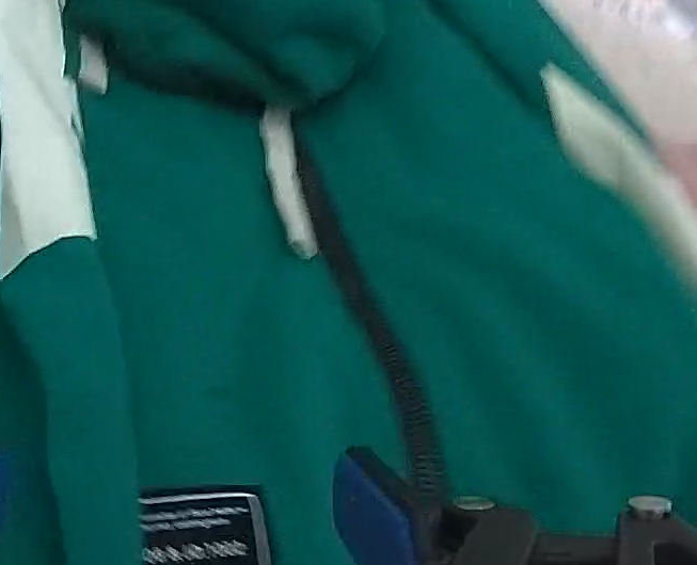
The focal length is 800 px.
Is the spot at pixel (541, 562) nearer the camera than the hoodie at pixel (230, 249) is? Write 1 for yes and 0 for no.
1
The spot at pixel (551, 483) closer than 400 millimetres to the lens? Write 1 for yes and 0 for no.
1
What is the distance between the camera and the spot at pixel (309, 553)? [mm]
251 millimetres.
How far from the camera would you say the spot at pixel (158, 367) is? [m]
0.276 metres.
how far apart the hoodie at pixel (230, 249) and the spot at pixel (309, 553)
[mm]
131 millimetres.
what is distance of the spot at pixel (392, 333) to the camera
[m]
0.316 metres.
